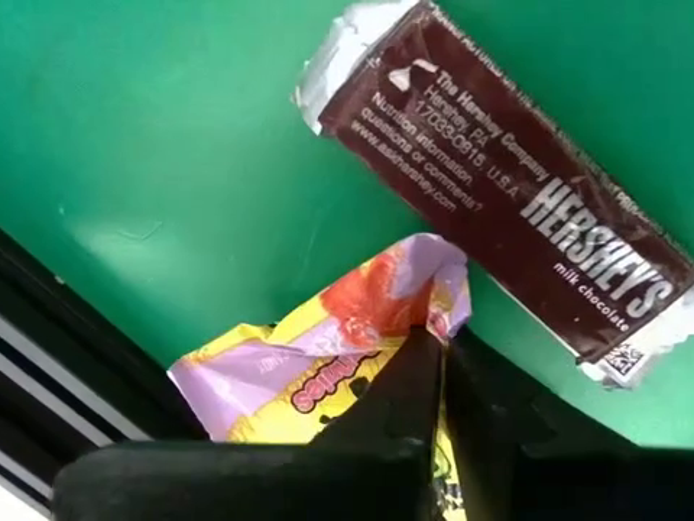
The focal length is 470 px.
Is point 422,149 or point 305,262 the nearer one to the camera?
point 422,149

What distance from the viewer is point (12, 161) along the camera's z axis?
122 mm

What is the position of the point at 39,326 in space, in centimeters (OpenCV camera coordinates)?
(-7.9, 1.7, 12.5)

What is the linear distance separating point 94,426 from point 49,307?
0.112ft

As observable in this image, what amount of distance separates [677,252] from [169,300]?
117 millimetres

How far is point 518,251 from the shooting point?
8.6cm

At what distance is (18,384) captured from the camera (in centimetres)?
13.1

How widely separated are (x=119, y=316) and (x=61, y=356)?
0.02 meters

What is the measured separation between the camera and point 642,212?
79mm

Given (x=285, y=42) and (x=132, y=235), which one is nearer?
(x=285, y=42)

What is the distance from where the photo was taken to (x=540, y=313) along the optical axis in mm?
89

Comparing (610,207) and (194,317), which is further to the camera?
(194,317)

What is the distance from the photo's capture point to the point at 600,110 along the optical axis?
0.08 metres

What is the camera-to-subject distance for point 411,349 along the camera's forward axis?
0.289 ft

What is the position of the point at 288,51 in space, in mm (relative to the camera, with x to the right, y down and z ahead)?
(-11, -39, 88)

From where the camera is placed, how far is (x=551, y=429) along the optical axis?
5.8 cm

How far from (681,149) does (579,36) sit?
0.03 metres
